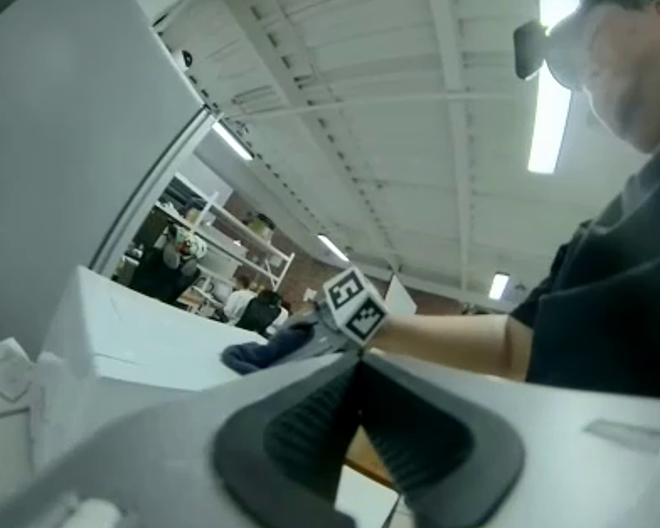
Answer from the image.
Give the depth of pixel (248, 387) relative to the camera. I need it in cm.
~8.1 centimeters
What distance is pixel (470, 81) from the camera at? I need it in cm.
~132.5 centimeters
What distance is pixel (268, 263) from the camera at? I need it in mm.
~4222 millimeters
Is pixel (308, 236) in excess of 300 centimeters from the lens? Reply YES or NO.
YES
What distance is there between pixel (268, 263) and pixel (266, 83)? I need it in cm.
~277.8 centimeters
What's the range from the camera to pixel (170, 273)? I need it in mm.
~1727 millimeters
